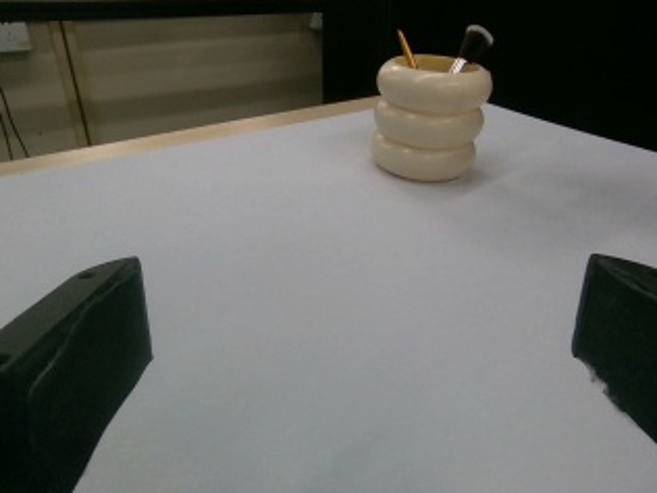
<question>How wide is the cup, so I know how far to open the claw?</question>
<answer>~9.8 centimetres</answer>
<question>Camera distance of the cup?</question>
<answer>~38.9 centimetres</answer>
